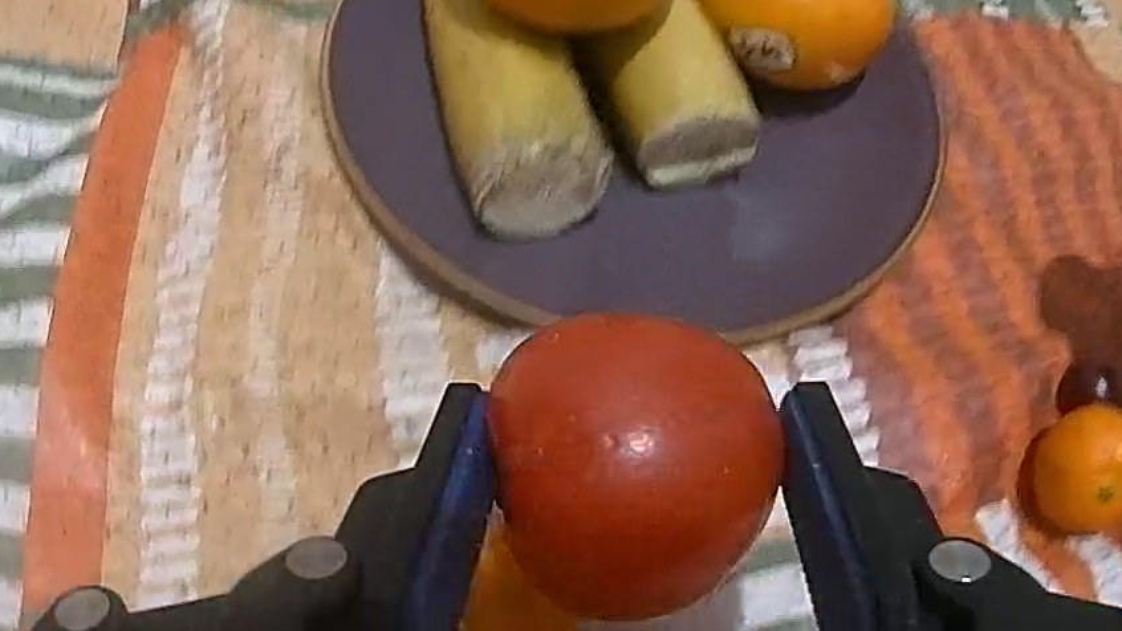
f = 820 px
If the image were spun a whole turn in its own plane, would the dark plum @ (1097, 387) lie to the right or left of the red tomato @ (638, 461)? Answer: right
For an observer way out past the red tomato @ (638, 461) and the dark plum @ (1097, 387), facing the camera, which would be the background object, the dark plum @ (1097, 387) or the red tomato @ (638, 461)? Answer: the red tomato
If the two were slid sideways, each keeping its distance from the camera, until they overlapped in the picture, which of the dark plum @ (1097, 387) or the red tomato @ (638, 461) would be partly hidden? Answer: the dark plum
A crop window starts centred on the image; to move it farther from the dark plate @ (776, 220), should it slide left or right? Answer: left
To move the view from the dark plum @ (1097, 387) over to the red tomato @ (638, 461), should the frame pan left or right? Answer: left
